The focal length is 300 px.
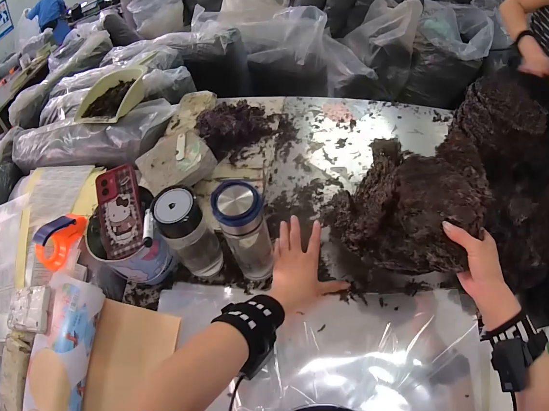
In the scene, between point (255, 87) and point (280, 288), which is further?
point (255, 87)

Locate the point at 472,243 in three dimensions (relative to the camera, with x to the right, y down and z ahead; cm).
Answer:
(25.9, 4.9, 32.6)

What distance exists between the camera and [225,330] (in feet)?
0.999

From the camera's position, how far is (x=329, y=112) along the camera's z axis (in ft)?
2.524

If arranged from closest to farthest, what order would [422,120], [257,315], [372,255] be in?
[257,315], [372,255], [422,120]

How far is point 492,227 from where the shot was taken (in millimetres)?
410

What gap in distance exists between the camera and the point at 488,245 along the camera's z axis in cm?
32.8

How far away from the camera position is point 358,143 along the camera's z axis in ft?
2.262

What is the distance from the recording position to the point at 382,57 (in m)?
1.497

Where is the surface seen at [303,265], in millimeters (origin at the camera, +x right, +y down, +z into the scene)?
(44, 91, 447)

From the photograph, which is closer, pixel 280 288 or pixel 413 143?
pixel 280 288

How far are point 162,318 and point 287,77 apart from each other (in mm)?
1109

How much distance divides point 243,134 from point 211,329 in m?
0.473

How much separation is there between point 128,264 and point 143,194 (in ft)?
0.430

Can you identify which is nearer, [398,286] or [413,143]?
[398,286]

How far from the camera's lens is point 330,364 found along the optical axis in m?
0.422

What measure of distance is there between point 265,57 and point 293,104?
613 mm

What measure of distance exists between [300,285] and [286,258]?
5.3 centimetres

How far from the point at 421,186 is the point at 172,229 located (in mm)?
343

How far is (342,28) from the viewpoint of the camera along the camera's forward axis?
6.145 feet

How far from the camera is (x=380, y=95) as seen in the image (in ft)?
5.169

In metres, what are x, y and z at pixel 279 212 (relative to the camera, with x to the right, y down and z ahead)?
(0.011, 0.013, 0.575)

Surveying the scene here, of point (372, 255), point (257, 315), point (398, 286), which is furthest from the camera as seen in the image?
point (398, 286)
